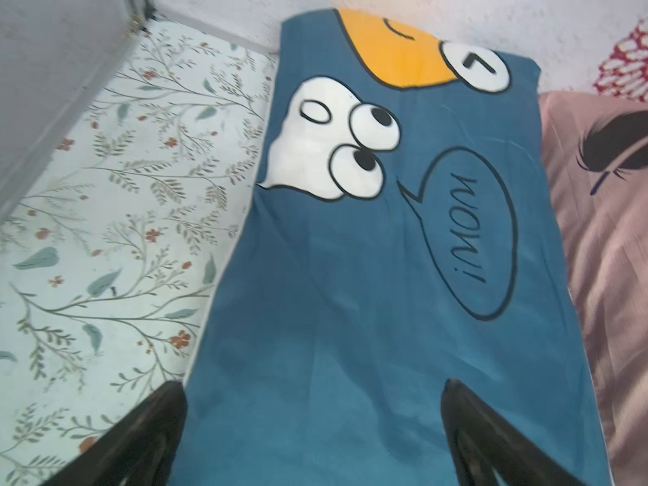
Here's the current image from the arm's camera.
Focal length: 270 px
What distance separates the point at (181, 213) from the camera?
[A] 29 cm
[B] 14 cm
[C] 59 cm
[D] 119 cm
A

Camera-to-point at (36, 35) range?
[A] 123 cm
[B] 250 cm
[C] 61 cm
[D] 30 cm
D

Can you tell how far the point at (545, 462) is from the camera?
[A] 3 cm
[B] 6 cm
B

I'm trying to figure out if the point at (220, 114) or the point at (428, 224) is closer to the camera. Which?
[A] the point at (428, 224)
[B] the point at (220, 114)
A

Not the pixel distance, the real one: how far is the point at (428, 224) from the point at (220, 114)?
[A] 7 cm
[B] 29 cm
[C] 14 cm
B

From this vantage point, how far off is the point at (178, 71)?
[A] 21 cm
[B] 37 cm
B

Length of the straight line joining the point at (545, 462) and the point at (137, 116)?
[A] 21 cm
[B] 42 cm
B

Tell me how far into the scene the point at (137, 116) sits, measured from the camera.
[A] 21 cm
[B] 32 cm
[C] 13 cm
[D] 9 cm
B

